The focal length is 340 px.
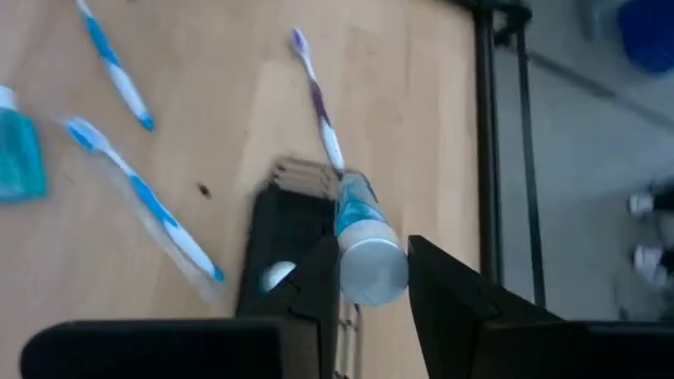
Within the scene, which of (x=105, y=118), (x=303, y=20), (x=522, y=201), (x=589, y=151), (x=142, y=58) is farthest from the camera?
(x=589, y=151)

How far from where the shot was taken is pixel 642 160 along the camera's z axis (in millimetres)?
2240

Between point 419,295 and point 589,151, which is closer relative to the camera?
point 419,295

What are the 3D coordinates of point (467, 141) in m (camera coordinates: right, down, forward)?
(0.173, -0.067, 0.458)

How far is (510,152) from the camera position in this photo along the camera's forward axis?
69.52 inches

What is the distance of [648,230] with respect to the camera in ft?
6.761

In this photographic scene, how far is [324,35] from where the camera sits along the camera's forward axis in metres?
0.412

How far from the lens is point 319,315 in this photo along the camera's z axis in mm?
61

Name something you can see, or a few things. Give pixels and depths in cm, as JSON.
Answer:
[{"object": "teal tube", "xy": [363, 237], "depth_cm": 10.0}]

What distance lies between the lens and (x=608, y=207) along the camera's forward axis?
196.7 centimetres

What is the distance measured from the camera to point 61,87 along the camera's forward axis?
0.289 metres

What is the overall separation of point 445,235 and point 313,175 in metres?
0.176

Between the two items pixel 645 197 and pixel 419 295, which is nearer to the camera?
pixel 419 295

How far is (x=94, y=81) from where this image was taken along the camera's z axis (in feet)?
0.985

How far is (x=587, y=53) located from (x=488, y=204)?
262.3cm

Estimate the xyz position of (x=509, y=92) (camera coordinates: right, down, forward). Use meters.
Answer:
(0.950, -0.553, 1.887)

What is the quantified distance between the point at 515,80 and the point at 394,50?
181.3 centimetres

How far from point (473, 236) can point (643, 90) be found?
3055mm
